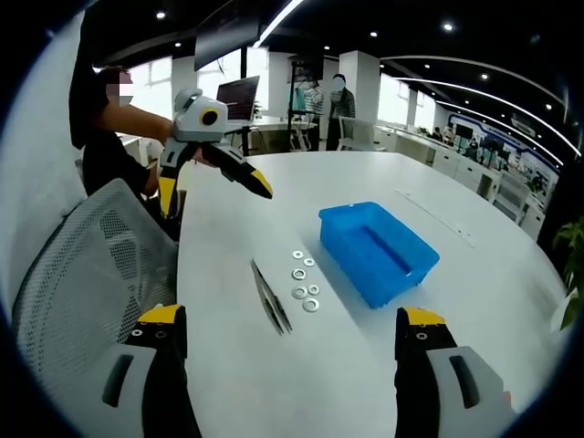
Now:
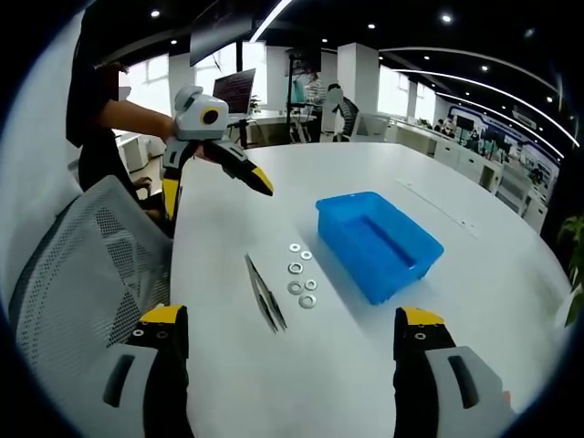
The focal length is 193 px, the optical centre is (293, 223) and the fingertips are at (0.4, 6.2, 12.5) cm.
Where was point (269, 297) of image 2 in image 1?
[274, 301]
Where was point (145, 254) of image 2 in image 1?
[149, 255]
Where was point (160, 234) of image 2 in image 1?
[163, 235]
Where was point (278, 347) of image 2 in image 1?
[281, 349]
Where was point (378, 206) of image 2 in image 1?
[377, 216]
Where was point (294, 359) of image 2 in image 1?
[298, 360]
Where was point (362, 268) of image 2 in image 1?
[363, 275]
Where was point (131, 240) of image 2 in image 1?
[135, 241]
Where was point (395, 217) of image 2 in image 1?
[394, 227]
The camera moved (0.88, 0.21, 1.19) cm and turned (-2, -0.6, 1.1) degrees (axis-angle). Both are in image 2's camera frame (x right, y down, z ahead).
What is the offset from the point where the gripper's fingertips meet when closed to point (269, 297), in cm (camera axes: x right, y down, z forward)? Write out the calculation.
Match in image 1: (274, 301)
Lens distortion: small
Without the rotation = (274, 301) rotated by (2, 0.6, -1.1) degrees = (278, 294)
Parallax in x = 278 - 269 = 9 px, too small to triangulate
Depth by eye ≈ 20.8 cm
Right of the camera ≈ -2.8 cm
Down from the camera ≈ 8.5 cm
Offset = (right, down, depth) - fingertips = (-2.8, 8.5, 20.8) - (0.4, 6.2, 12.5) = (-3.2, 2.3, 8.3) cm
Between the fingers? no
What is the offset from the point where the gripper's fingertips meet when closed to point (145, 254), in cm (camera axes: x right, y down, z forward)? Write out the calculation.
Match in image 1: (149, 255)
Lens distortion: too large to triangulate
Depth by eye ≈ 22.5 cm
Right of the camera ≈ -22.3 cm
Down from the camera ≈ 4.7 cm
Offset = (right, down, depth) - fingertips = (-22.3, 4.7, 22.5) - (0.4, 6.2, 12.5) = (-22.7, -1.5, 10.0) cm
Between the fingers? no
